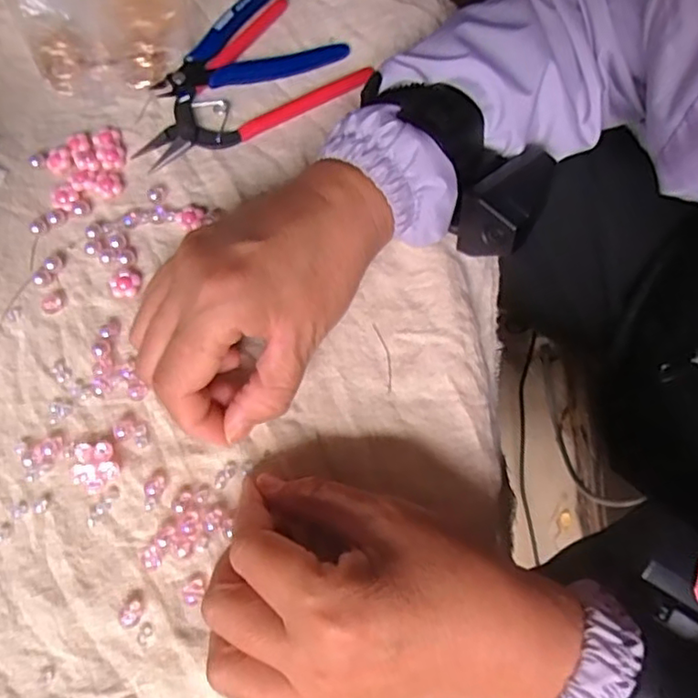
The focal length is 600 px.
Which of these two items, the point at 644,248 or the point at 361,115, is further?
the point at 644,248

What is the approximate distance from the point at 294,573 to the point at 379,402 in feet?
0.347

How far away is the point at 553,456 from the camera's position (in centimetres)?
83.4

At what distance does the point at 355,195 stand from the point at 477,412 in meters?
0.124

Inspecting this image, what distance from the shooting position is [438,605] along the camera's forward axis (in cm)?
22.9

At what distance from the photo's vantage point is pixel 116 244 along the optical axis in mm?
317

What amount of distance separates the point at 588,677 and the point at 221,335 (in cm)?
18.7

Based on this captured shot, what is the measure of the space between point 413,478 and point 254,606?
0.097 metres

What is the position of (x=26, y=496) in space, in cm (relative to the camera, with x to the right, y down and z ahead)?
(-15.3, 6.9, 28.2)

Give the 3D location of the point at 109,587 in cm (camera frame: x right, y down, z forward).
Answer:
(-10.9, 10.7, 27.3)

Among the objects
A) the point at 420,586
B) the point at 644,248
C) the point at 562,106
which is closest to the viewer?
the point at 420,586

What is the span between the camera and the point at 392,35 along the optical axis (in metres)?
0.370

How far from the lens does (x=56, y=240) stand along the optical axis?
1.052 feet

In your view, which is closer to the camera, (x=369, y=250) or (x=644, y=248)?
(x=369, y=250)

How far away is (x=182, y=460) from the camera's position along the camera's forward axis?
11.48 inches

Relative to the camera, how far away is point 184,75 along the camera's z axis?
0.345 meters

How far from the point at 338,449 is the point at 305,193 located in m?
0.125

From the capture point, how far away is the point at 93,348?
0.976ft

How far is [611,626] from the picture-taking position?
245mm

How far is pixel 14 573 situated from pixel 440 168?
0.881ft

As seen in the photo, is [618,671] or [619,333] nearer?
[618,671]

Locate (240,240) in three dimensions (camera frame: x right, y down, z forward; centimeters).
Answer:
(-4.7, -4.7, 25.1)

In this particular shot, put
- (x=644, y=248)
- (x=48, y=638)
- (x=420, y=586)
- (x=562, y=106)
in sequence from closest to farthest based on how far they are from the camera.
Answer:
(x=420, y=586) < (x=48, y=638) < (x=562, y=106) < (x=644, y=248)
